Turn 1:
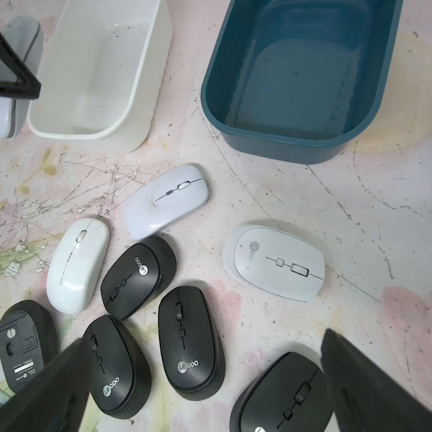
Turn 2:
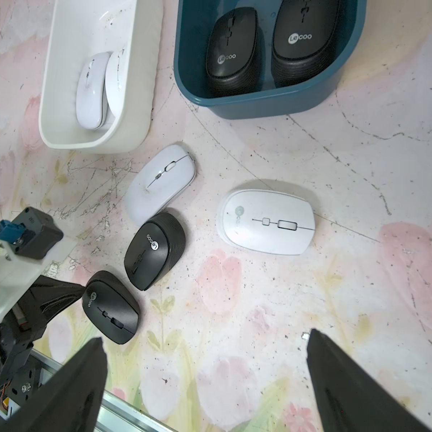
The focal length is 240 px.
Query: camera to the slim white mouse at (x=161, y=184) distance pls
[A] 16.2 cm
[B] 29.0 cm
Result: [B] 29.0 cm
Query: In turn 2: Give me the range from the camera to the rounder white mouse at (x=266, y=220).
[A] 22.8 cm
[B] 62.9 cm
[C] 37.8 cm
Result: [A] 22.8 cm
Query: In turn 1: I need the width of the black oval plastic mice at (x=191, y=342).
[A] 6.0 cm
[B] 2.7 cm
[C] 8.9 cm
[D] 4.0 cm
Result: [A] 6.0 cm
